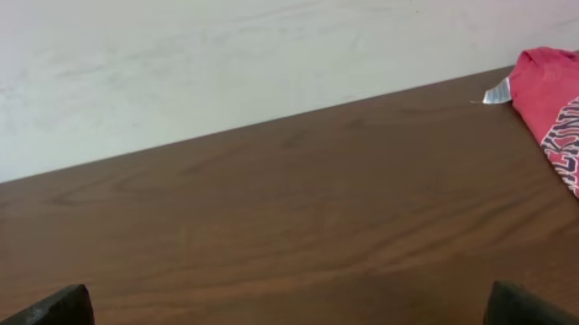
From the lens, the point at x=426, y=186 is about 16 inches away.
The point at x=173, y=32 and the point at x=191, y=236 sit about 12 inches from each other.
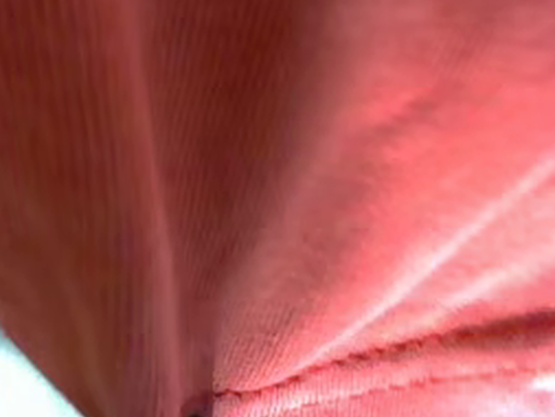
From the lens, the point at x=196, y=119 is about 3 inches away.
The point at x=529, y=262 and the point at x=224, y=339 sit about 2 inches from each other.
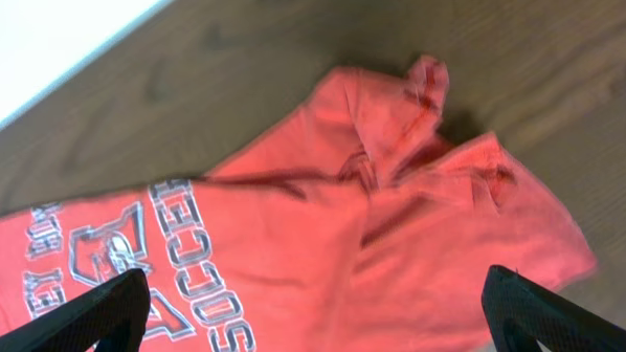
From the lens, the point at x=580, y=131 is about 12 inches away.
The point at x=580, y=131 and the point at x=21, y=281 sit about 23 inches from each other.
